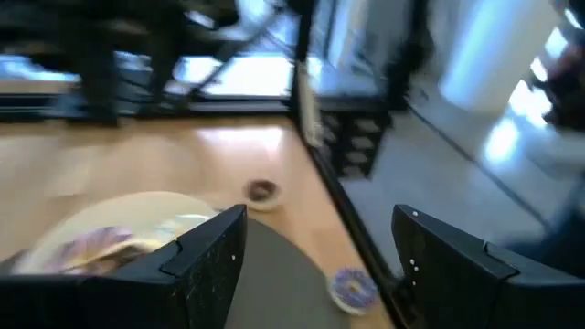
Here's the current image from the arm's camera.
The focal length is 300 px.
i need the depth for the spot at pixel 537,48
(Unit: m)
~2.27 meters.
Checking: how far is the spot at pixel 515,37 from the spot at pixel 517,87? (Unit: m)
~0.40 meters.
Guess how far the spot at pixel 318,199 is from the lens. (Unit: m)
~0.43 meters.
